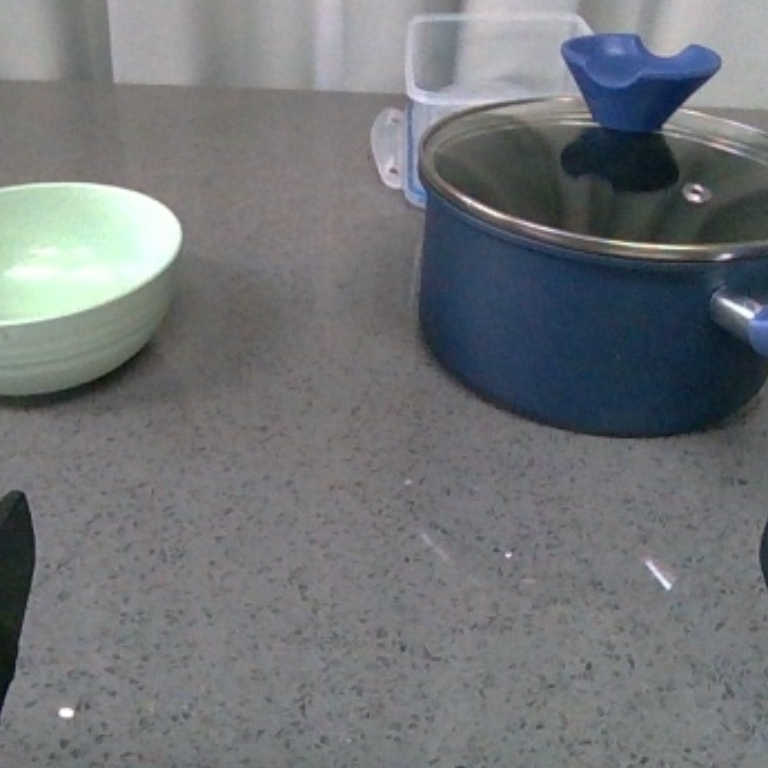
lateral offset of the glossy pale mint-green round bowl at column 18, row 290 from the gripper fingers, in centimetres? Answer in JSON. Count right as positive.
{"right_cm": -15.1}
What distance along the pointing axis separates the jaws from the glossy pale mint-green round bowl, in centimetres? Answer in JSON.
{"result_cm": 30.7}
